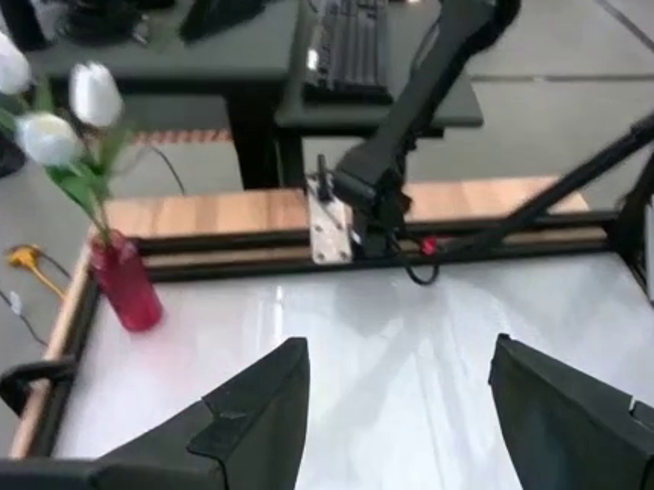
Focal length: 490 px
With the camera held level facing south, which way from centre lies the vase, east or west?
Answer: east
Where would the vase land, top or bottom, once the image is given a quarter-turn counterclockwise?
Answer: bottom
